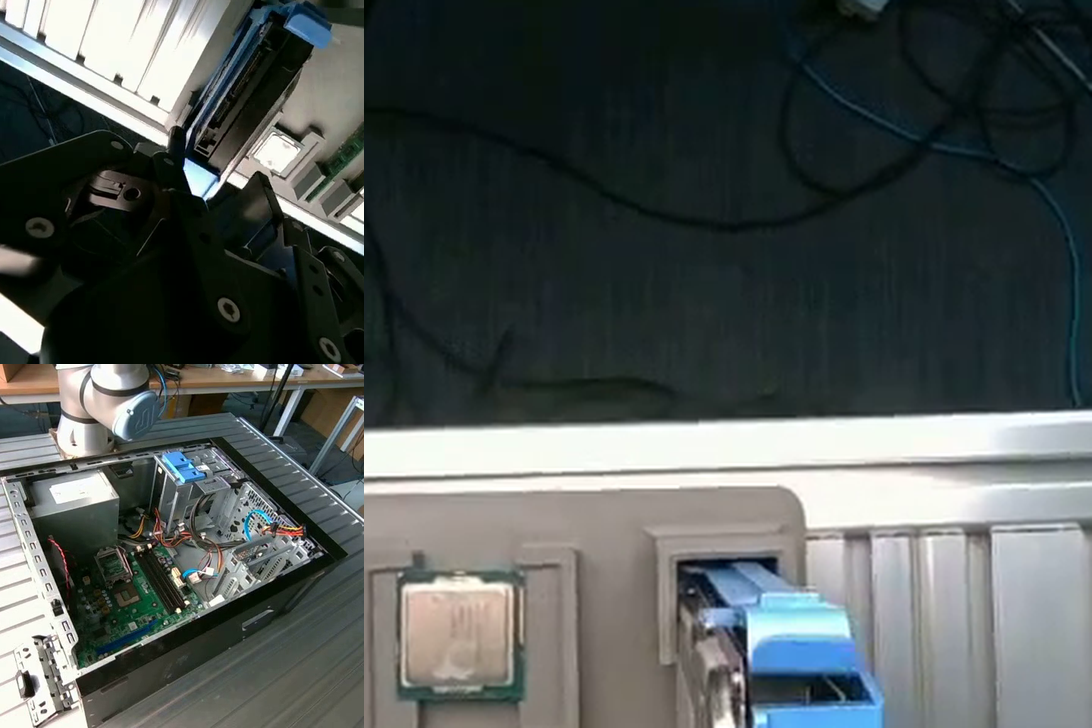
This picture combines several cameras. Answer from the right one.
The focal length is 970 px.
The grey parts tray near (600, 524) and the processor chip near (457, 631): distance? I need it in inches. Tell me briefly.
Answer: approx 1.9 inches
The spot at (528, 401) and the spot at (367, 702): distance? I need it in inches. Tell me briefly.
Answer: approx 33.6 inches
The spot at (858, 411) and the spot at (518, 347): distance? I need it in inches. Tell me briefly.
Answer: approx 15.6 inches
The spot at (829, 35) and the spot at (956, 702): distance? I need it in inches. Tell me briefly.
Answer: approx 39.6 inches
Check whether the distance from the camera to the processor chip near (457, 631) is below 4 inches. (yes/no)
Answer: no
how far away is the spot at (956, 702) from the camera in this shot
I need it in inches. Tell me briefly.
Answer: Its depth is about 11.7 inches.
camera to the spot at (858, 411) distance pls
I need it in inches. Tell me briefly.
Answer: The depth is 44.1 inches.
